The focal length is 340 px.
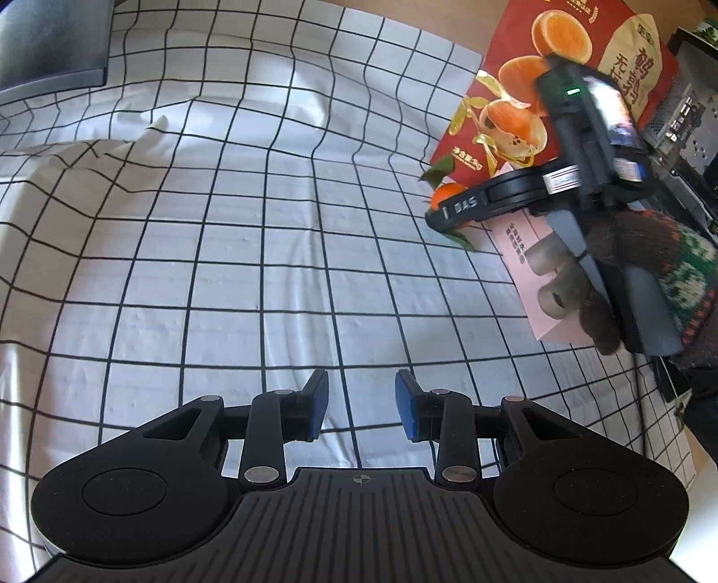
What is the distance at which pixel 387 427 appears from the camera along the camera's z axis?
18.4cm

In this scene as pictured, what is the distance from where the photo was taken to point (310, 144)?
1.039 ft

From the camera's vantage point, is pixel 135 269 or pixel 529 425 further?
pixel 135 269

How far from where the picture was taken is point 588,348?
0.292m

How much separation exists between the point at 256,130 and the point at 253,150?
2.1 cm

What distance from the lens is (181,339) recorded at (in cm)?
17.6

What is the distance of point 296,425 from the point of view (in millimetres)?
94

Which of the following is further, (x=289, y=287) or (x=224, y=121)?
(x=224, y=121)

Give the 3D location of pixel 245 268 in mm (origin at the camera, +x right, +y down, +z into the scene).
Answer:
(-78, -18, 222)

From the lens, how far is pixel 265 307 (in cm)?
20.8

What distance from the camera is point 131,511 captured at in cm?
4.2

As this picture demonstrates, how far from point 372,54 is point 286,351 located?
0.347m

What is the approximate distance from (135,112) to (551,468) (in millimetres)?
393

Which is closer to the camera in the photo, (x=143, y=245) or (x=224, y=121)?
(x=143, y=245)

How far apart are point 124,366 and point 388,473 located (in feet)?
0.545

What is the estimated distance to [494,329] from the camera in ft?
0.858

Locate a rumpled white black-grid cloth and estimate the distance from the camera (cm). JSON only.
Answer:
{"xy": [269, 251], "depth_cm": 23.6}

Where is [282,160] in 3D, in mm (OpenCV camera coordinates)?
(-78, -136, 314)
